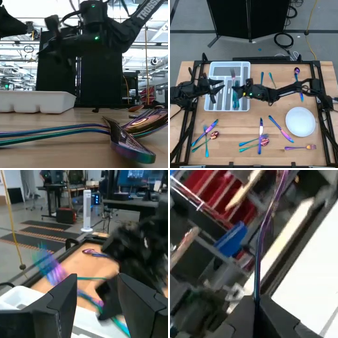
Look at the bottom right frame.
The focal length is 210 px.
Prompt: I need to know which is nearer the camera, pixel (331,255) or pixel (334,309). Reply in plain English.
Response: Pixel (334,309) is nearer.

Prompt: How far from the camera would you say pixel (263,300) is? Reply in plain English.
Response: That's 96 mm.

Prompt: depth of pixel (283,215)
Reply in plain English.
Response: About 2299 mm.

Prompt: So is pixel (215,327) further from the camera than 500 mm, would you say?
Response: No.

